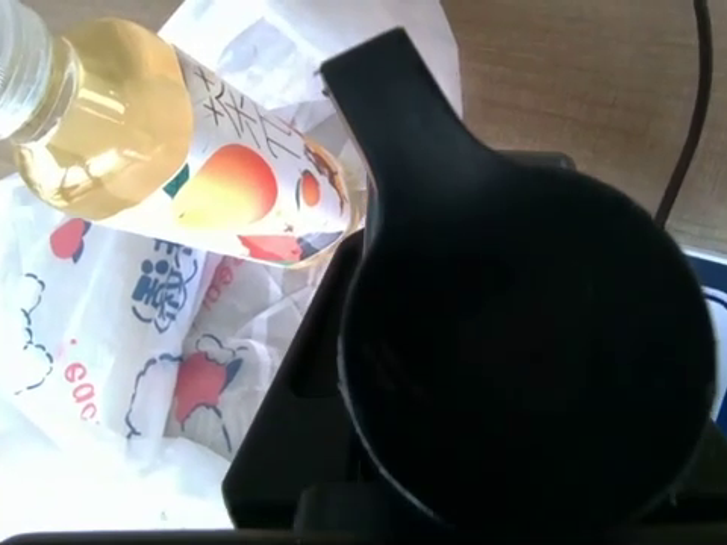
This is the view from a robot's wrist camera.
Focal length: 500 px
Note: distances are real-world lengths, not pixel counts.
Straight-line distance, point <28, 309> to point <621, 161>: 32.4 cm.
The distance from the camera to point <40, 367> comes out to 28.6 cm.
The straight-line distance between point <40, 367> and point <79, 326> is 3.0 cm.
